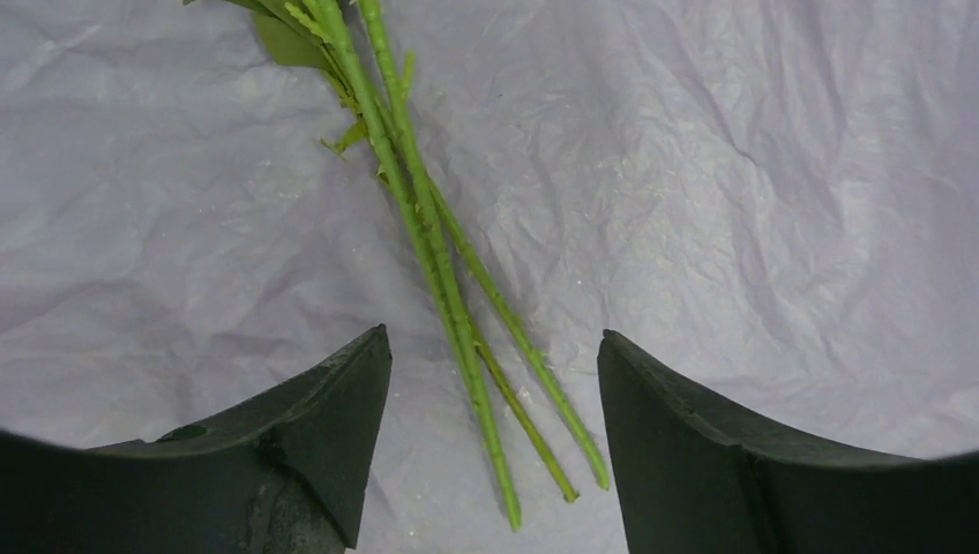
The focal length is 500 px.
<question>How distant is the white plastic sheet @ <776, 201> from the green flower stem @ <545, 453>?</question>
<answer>0.140 m</answer>
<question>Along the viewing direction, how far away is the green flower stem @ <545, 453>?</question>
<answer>0.210 m</answer>
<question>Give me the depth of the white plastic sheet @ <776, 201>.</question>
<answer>0.200 m</answer>
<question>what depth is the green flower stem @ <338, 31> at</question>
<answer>0.153 m</answer>
